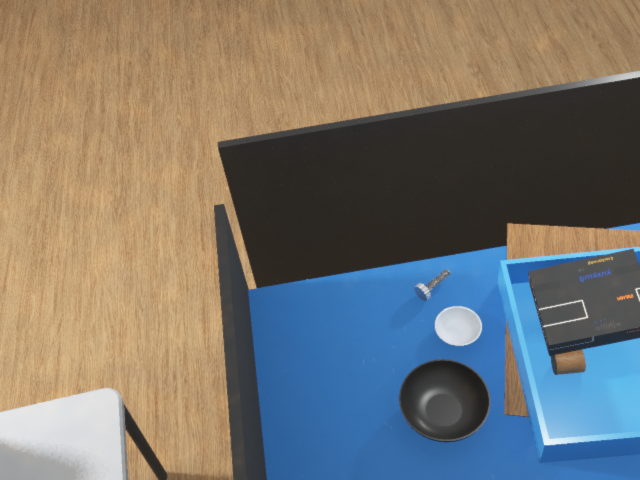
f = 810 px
- What distance separates the cylinder at (568, 362) from the camera in feet? Don't use digits.
- five feet
- Say the depth of the box at (588, 301). Give it in feet. Don't use digits.
- five feet
- Which is closer: pixel (521, 346), pixel (149, 271)?
- pixel (521, 346)
- What distance is pixel (441, 431) from the camera at in feet? Don't use digits.
- five feet
- depth of the bowl at (444, 400)
Give it in feet. Don't use digits.
- five feet
- Give the depth of pixel (449, 368) relative to the camera. Give it in feet. Don't use digits.
- five feet
- Depth estimate for pixel (229, 45), please. Give it in feet. Don't use digits.
- eleven feet
- Find the depth of pixel (602, 392). Give it in feet. Don't use digits.
- five feet
